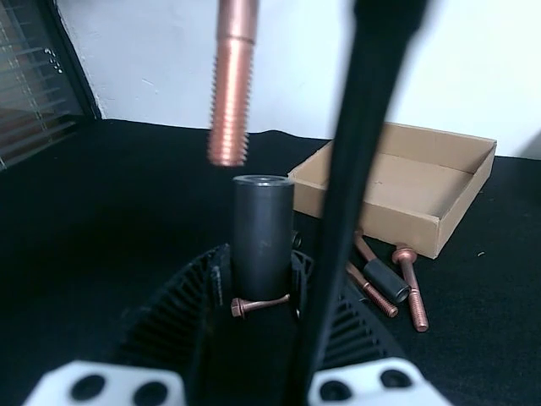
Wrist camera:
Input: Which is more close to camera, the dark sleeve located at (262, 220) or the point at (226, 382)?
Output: the dark sleeve located at (262, 220)
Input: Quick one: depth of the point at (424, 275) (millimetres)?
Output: ~281mm
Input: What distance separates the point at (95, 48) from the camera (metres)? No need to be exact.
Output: ~0.60m
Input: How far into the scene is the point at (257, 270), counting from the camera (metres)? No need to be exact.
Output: ~0.12m
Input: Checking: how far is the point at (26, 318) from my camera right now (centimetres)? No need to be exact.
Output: ~29cm
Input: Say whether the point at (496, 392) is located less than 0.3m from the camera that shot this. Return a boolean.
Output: true
